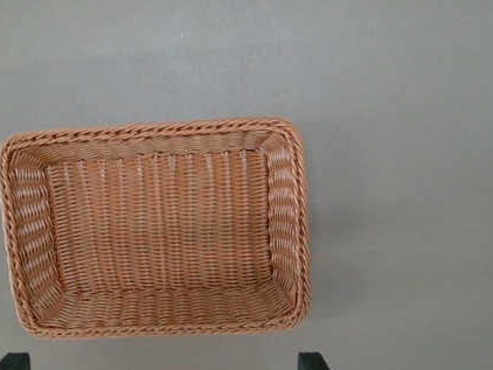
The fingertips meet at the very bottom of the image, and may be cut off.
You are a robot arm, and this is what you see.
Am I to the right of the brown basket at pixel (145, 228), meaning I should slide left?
yep

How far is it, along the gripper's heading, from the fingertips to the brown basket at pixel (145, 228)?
0.402 meters.

